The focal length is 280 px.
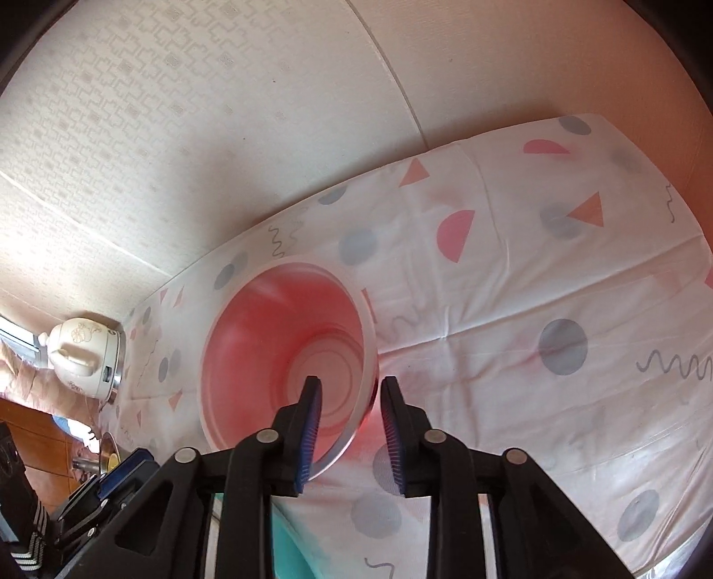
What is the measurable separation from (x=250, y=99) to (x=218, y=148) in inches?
2.35

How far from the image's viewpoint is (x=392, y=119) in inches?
8.26

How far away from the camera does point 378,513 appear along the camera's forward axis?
0.385 feet

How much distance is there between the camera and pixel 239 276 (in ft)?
0.822

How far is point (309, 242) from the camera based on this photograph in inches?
8.54

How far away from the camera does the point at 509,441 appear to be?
103 millimetres

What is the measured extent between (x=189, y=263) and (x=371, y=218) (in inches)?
11.34

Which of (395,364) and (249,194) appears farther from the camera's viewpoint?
(249,194)

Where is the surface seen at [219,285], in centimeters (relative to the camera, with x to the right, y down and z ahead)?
(-13.9, -2.7, 26.4)

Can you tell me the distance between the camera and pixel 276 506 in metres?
0.144

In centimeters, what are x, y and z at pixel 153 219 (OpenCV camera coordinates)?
(-24.0, -11.1, 25.6)

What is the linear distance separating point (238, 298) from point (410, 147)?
0.727 feet

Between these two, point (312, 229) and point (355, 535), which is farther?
point (312, 229)

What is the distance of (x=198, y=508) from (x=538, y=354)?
5.86 inches

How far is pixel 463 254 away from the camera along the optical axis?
149 millimetres

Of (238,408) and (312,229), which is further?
(312,229)

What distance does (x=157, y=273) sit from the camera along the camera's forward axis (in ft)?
1.128
